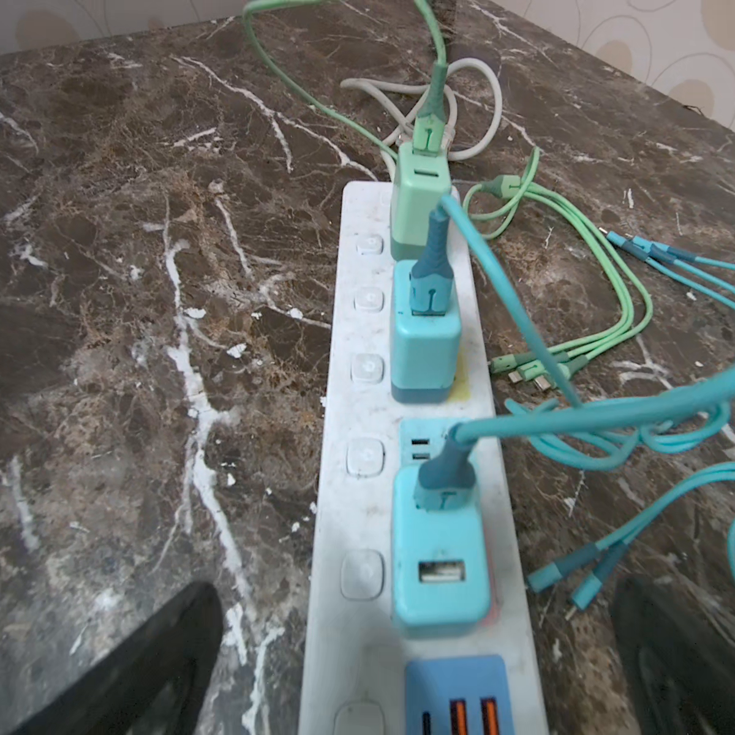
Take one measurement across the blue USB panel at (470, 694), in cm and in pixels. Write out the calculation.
Physical size ≈ 3.3 cm
Edge pixels: (405, 694), (509, 694)
Apparent size = 509 - 405 = 104 px
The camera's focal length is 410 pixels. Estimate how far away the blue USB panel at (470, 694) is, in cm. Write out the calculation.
Depth = focal length × physical size / apparent size = 410 × 3.3 / 104 = 13.0 cm
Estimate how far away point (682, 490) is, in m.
0.183
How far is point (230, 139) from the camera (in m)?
0.346
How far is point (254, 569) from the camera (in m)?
0.174
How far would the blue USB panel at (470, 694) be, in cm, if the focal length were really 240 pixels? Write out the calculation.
Depth = focal length × physical size / apparent size = 240 × 3.3 / 104 = 7.6 cm
